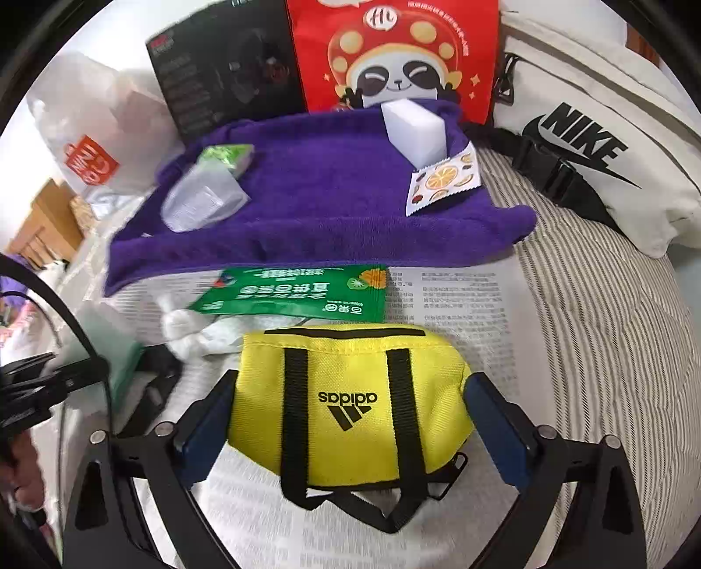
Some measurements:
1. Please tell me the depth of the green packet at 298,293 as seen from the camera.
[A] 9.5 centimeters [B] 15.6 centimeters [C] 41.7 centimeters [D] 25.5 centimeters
B
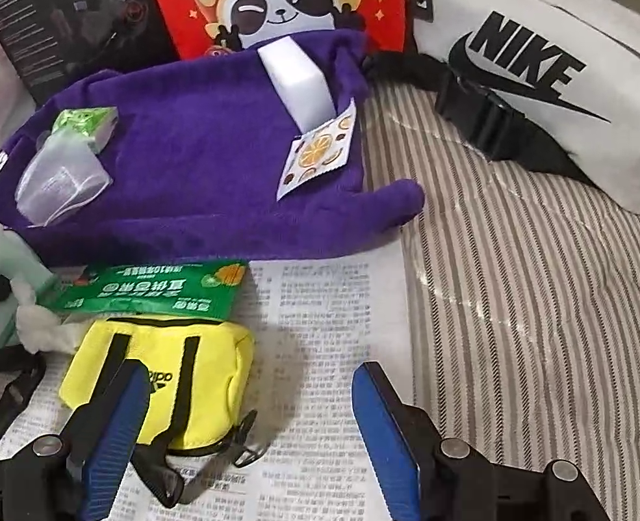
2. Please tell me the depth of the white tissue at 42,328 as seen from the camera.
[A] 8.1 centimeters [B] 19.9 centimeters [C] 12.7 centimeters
B
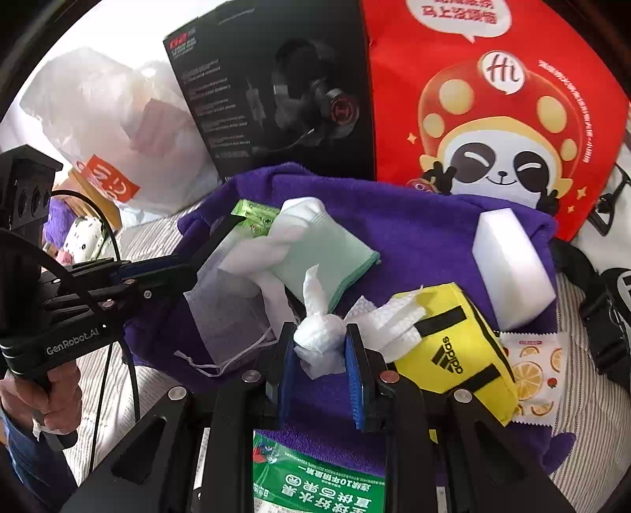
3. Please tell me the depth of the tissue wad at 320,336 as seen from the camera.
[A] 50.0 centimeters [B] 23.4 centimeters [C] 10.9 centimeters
C
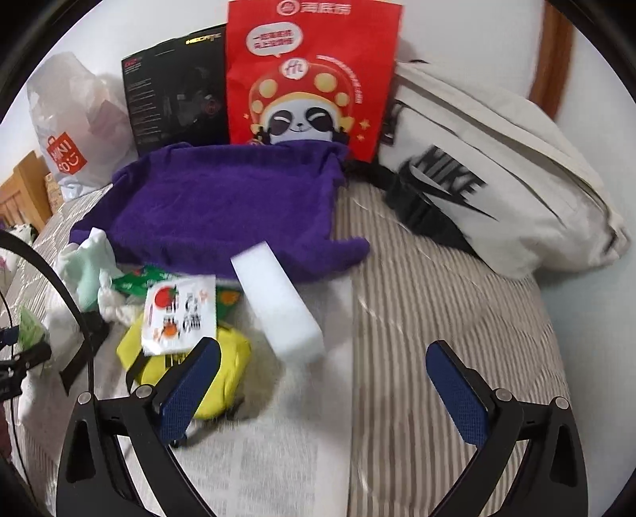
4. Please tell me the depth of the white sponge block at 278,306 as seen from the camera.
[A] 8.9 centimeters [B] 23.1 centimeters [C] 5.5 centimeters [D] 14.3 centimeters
D
